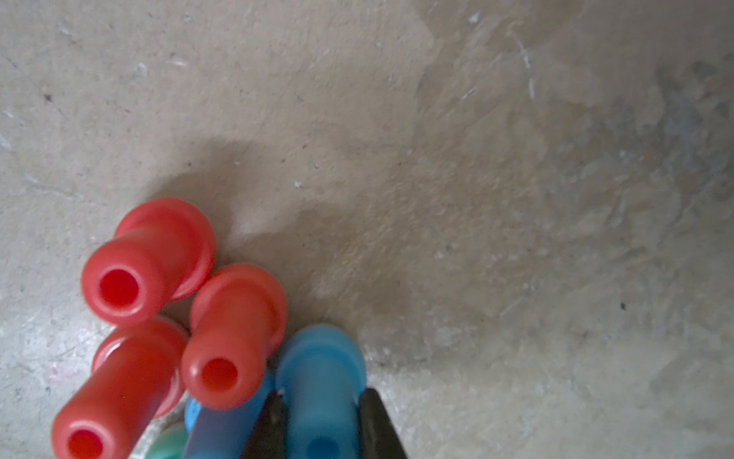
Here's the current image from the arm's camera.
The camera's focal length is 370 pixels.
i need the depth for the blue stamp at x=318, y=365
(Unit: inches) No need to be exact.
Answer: 4 in
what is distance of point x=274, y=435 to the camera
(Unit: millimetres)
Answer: 80 mm
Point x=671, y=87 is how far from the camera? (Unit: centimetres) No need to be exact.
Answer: 12 cm
